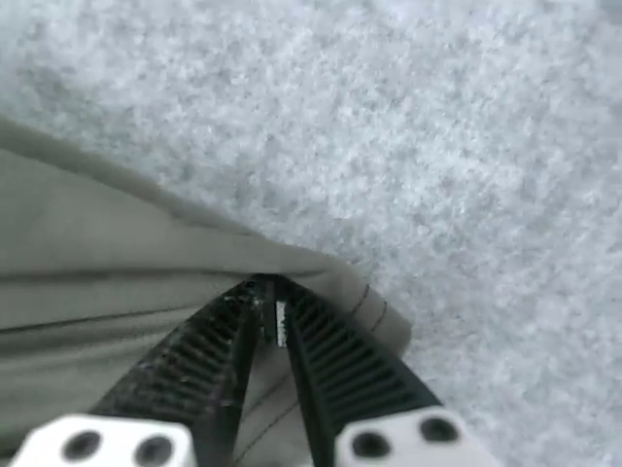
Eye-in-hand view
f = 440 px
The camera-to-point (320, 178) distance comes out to 12 centimetres.
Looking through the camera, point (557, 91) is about 12 centimetres away.
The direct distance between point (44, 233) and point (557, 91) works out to 14 centimetres.
